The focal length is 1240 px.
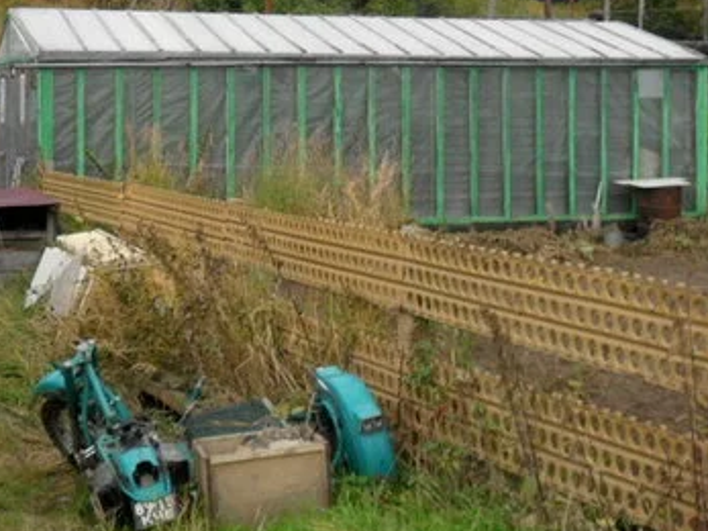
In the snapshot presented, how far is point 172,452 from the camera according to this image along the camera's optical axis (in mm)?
5101

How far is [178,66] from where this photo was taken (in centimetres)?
1562

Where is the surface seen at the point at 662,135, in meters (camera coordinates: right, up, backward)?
(4.54, 1.90, -18.10)

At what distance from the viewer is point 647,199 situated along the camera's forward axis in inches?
695

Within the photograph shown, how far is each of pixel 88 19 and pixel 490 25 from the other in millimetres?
6137

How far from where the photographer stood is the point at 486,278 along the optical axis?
502cm

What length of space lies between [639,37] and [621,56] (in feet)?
5.23

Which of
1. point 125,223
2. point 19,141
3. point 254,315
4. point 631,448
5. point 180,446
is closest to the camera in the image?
point 631,448

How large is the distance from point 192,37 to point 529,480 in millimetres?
12588

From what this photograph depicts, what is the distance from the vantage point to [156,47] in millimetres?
15610

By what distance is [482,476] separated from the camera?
16.5 ft

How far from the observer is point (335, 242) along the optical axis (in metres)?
6.21

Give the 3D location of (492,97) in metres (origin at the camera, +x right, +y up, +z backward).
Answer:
(1.93, 2.34, -17.16)

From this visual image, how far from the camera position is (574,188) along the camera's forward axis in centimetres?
1758

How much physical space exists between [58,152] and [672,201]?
334 inches

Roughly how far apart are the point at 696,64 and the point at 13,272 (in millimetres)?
11356

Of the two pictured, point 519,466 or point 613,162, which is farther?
point 613,162

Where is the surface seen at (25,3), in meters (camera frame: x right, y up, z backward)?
(-8.85, 7.06, -33.33)

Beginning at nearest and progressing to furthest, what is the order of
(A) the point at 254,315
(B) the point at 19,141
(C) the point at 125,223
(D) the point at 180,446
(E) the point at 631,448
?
(E) the point at 631,448 → (D) the point at 180,446 → (A) the point at 254,315 → (C) the point at 125,223 → (B) the point at 19,141

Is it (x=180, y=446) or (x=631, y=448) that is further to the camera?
(x=180, y=446)

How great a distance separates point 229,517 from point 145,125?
437 inches

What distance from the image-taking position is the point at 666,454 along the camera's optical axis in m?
4.00

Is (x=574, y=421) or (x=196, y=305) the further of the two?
(x=196, y=305)
